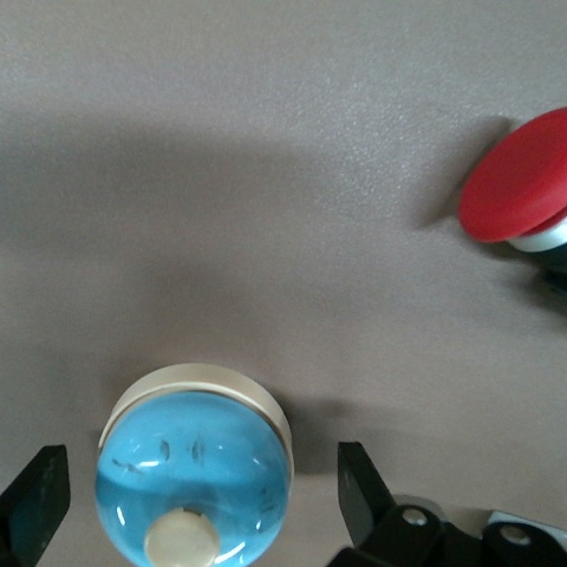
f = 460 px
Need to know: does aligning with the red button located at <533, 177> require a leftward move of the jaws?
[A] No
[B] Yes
[A]
